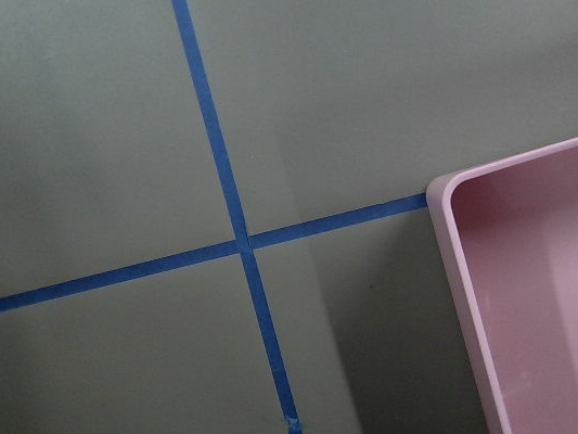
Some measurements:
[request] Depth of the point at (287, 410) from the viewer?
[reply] 36.7 cm
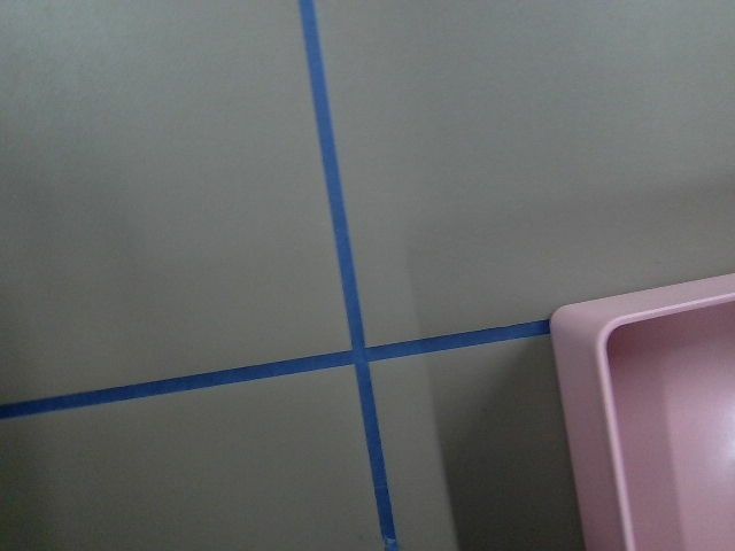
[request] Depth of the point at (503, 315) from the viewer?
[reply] 36.8 cm
